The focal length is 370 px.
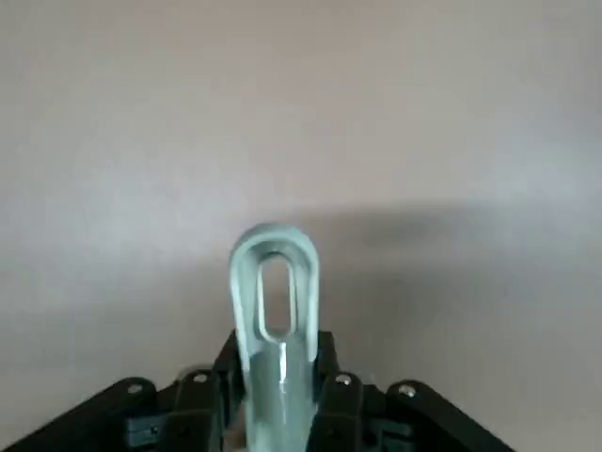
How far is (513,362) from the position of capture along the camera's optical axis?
0.325m

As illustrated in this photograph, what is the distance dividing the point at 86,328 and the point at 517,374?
0.375 m

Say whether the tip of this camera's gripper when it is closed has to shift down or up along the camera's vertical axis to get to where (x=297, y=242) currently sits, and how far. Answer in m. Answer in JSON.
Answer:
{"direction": "up", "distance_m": 0.047}

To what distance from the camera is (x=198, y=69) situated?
0.998ft

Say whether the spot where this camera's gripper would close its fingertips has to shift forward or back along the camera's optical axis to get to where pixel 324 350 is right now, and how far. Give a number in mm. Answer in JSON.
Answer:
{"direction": "back", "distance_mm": 27}

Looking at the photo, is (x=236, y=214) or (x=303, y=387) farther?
(x=236, y=214)

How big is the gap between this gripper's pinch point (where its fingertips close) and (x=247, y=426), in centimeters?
3.2

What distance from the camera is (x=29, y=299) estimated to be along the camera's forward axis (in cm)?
29.4

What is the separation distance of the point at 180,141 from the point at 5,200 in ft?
0.483

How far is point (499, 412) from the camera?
32.4 centimetres

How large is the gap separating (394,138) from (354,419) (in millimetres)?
272

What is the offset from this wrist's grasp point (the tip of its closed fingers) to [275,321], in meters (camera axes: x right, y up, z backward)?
(-0.015, -0.025, -0.150)

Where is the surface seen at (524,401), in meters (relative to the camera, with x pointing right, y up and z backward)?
(0.200, -0.153, -0.325)

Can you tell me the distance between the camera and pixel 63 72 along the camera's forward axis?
11.65 inches

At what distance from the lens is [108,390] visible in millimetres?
104

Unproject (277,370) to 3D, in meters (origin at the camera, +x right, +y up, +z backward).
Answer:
(-0.009, -0.052, -0.136)

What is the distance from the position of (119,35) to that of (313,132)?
17.9cm

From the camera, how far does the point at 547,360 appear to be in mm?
327

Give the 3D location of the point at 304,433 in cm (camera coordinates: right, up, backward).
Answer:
(0.1, -7.9, -14.1)

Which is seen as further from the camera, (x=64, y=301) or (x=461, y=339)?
(x=461, y=339)

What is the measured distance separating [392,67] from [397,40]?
0.025 metres

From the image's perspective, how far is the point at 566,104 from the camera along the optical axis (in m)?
0.328

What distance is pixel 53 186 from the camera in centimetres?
29.5

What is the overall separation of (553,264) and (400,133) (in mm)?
183
